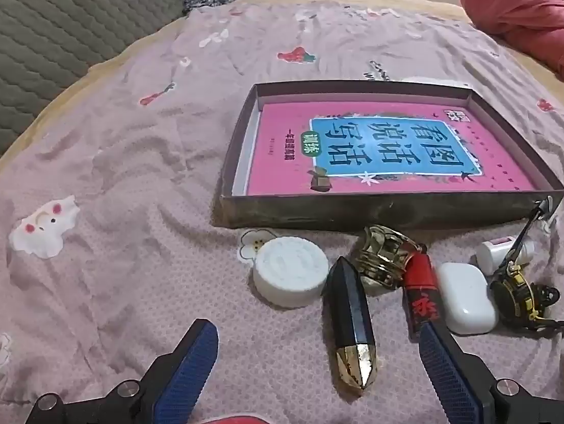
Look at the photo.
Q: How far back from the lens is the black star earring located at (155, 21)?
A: I can't find the black star earring in this picture.
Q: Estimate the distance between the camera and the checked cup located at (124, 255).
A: There isn't a checked cup in this view.
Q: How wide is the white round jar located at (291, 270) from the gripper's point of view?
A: 4.8 cm
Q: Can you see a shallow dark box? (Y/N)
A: Y
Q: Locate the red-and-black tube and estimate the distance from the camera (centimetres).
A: (419, 293), 20.5 cm
